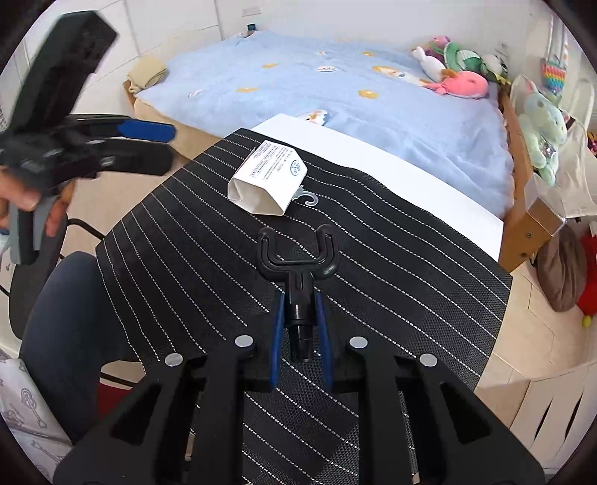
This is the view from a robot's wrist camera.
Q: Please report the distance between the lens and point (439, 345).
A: Looks like 14.6 centimetres.
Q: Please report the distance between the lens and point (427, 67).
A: Looks like 69.7 centimetres.
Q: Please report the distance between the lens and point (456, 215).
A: Looks like 21.5 centimetres.
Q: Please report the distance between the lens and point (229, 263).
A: Looks like 20.2 centimetres.
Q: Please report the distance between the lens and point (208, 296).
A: Looks like 18.5 centimetres.
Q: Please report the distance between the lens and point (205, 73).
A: Looks like 85.5 centimetres.
